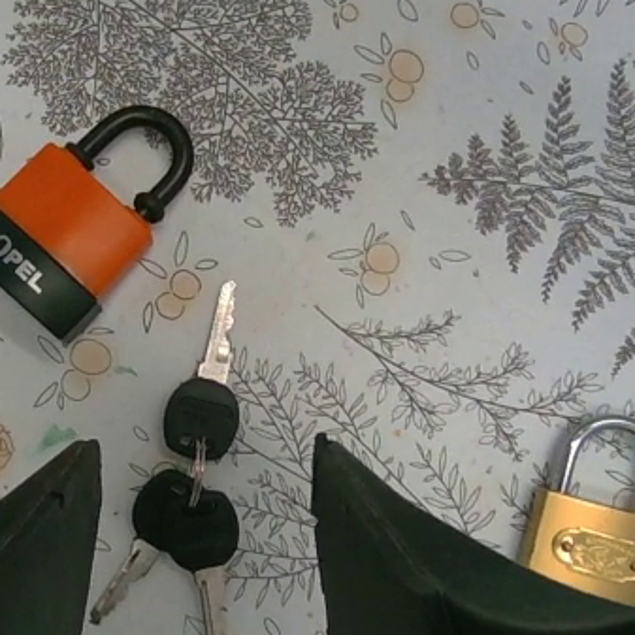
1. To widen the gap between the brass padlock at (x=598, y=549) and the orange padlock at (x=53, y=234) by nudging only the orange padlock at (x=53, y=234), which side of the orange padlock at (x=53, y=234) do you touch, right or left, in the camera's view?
Right
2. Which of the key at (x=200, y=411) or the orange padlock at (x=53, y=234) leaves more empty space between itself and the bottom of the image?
The orange padlock
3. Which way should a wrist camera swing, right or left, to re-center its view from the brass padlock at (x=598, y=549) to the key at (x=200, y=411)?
Left
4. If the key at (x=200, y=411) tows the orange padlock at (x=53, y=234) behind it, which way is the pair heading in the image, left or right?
Right
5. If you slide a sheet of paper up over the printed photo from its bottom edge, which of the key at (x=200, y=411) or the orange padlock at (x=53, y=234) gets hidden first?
The key
